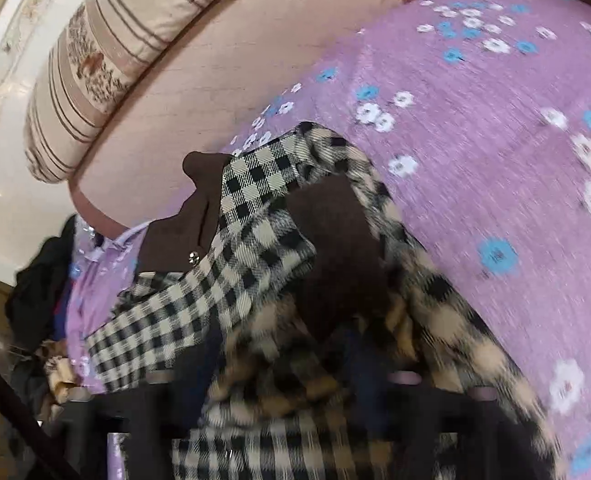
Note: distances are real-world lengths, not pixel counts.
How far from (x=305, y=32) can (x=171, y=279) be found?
0.365m

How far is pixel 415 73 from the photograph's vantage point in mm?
223

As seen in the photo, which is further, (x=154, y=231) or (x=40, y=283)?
(x=40, y=283)

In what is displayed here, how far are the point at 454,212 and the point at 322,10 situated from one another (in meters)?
0.331

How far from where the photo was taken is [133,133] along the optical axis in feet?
1.209

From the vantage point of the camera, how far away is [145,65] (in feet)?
0.975

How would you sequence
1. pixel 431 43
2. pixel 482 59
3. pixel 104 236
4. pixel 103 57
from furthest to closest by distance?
1. pixel 104 236
2. pixel 103 57
3. pixel 431 43
4. pixel 482 59

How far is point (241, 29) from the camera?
29.8cm

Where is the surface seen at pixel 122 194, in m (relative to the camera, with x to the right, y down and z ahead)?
(-0.313, -0.086, 0.437)

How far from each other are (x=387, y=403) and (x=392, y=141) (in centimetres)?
20.4

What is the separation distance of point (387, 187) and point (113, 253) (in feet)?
1.842

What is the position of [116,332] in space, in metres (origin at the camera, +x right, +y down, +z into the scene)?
(-0.208, 0.107, 0.266)

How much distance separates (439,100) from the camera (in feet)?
0.650

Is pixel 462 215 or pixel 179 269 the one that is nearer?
pixel 462 215

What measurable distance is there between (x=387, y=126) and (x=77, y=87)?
44.4 centimetres

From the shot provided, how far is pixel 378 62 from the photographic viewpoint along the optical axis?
0.259 meters

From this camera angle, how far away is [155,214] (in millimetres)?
478

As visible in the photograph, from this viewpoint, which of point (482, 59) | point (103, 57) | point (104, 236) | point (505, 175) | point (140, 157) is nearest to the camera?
point (505, 175)

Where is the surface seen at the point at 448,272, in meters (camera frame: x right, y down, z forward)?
(0.096, 0.019, 0.156)

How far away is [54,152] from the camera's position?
1.098 feet

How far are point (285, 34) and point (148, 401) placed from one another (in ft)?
1.360

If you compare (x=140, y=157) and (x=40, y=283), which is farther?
(x=40, y=283)

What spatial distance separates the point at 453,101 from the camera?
0.622ft
